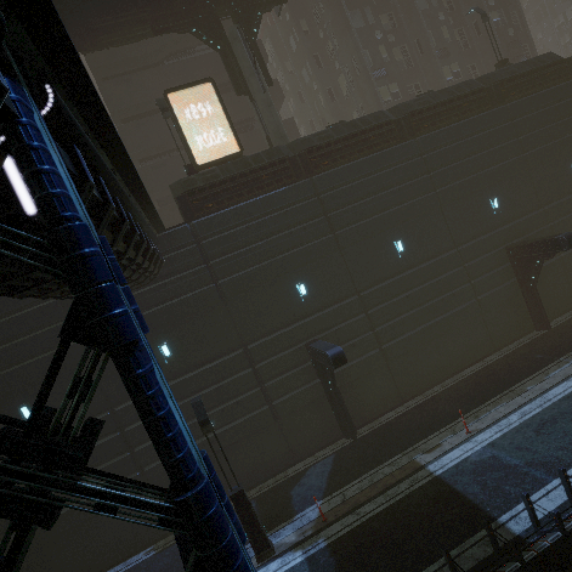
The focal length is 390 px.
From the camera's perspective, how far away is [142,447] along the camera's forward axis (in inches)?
643

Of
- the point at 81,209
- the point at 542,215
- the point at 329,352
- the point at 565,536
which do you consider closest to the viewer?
the point at 81,209

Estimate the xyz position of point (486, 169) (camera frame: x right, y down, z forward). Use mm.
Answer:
(10696, -6185, 20461)

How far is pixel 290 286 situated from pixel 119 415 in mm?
9109

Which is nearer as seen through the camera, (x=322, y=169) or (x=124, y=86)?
(x=322, y=169)

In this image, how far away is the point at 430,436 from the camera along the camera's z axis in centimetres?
1520

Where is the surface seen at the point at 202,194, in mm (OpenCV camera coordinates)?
(-3721, -4057, 17750)

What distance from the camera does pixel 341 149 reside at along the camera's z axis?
19.4 m

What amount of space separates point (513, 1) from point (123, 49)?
1326 inches

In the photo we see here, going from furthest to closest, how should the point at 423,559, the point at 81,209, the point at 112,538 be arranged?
1. the point at 112,538
2. the point at 423,559
3. the point at 81,209

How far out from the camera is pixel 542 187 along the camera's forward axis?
21325 mm

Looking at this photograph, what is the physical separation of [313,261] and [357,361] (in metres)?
5.21

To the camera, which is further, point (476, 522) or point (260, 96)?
point (260, 96)

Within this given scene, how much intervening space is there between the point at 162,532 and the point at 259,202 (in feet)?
49.0

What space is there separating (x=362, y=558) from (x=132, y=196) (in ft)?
40.3

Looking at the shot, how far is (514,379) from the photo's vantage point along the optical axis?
1666cm

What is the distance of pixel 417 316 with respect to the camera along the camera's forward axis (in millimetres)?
19157

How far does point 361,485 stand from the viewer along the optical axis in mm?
14092

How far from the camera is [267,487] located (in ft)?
55.0

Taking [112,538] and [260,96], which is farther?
[260,96]

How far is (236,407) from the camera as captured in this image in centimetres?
1716

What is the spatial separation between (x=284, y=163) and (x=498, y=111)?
479 inches

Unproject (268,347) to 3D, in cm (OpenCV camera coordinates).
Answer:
(-74, 283, 1757)
